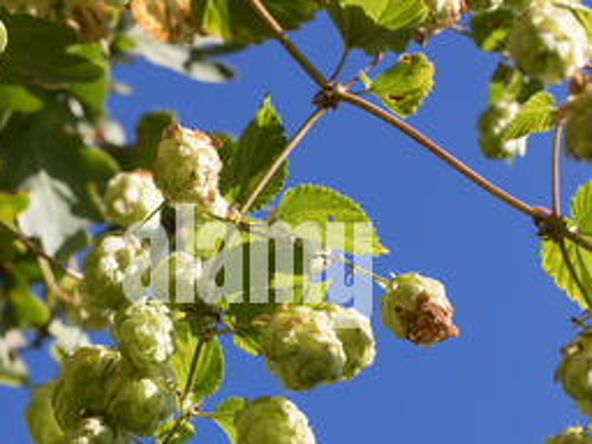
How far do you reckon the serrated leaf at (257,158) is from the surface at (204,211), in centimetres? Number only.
5.2
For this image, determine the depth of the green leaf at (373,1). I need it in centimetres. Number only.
72.0
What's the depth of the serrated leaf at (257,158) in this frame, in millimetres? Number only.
708
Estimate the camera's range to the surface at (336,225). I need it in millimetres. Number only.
701
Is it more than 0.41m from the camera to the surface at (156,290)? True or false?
True
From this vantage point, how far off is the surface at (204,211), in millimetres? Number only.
664
